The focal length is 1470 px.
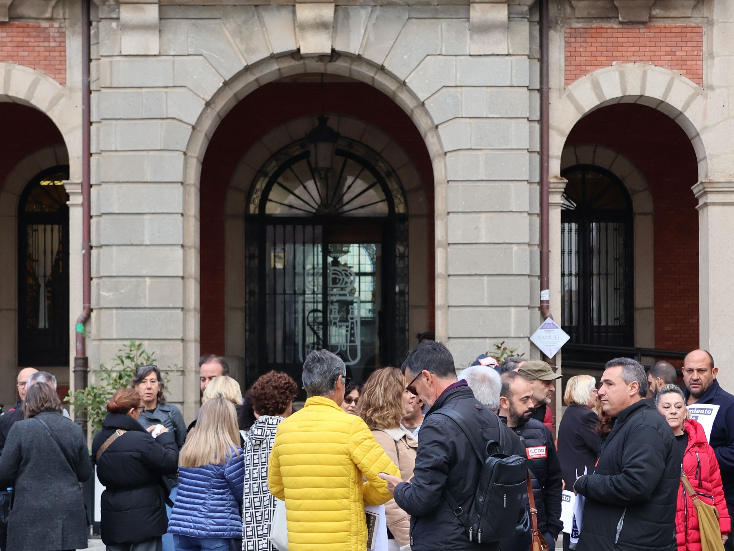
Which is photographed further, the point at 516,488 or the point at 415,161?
the point at 415,161

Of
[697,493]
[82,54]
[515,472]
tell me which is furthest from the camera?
[82,54]

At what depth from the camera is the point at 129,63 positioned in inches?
640

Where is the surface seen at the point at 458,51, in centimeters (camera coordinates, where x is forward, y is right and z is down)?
(1623, 101, -245)

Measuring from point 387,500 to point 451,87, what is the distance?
33.5ft

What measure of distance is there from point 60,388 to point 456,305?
5952 millimetres

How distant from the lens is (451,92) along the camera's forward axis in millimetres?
16213

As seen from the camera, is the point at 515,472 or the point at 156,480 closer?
the point at 515,472

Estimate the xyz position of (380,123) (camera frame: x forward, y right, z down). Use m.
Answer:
(19.56, 0.18, -2.00)

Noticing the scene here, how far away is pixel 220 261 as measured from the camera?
19542mm

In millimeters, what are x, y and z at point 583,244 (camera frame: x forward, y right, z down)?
(20104, 2961, -419)

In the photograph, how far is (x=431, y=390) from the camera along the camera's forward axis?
6384 mm

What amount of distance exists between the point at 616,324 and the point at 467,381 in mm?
13940

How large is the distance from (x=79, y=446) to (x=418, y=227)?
11.2 metres

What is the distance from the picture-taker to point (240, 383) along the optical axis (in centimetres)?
1984

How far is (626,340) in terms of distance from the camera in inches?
781

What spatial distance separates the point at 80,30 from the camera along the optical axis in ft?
54.1

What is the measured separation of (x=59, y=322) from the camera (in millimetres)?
19963

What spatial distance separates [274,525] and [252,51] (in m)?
9.99

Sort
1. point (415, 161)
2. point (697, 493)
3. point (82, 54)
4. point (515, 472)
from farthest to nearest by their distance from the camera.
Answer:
point (415, 161) → point (82, 54) → point (697, 493) → point (515, 472)

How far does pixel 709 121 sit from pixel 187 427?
6719 mm

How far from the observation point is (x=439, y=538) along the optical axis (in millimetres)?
5925

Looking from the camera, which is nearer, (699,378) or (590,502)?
(590,502)
